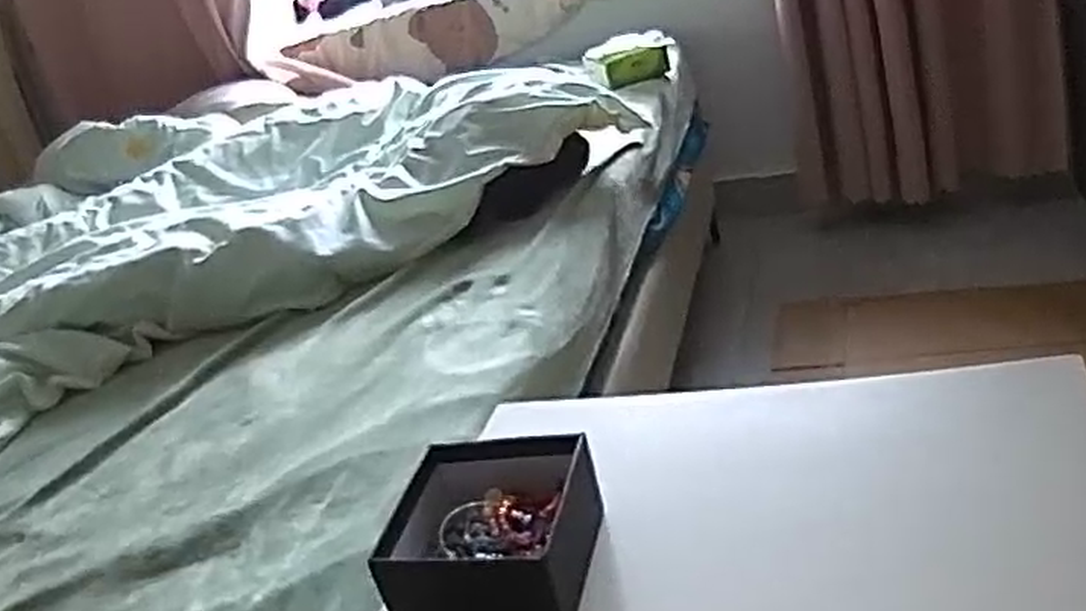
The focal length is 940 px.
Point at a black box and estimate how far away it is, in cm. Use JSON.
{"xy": [518, 599], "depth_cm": 47.8}
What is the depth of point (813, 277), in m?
1.786
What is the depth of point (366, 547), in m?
0.604
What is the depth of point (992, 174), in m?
1.825
